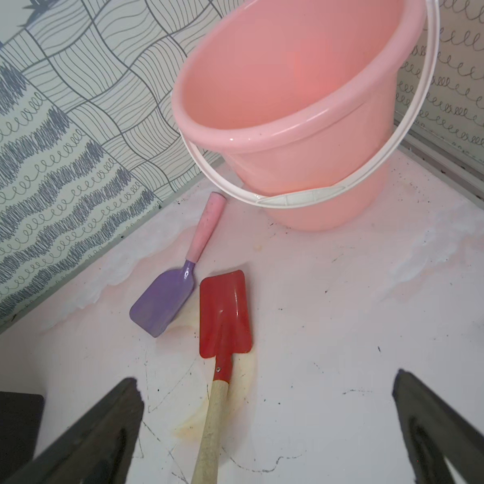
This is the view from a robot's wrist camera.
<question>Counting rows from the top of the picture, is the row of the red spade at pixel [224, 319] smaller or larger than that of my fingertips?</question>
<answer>smaller</answer>
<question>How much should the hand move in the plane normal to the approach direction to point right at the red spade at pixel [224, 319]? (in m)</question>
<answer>left 0.050 meters, down 0.137 meters</answer>
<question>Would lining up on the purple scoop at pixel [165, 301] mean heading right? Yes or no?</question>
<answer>no</answer>
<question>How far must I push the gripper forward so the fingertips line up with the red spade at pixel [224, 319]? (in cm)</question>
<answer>18.4 centimeters</answer>
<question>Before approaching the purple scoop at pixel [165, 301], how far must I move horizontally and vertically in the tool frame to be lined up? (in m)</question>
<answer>left 0.135 meters, down 0.148 meters</answer>
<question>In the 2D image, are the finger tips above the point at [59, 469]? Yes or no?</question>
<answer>yes</answer>
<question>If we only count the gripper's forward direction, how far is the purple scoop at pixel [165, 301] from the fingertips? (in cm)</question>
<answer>22.5 centimeters</answer>
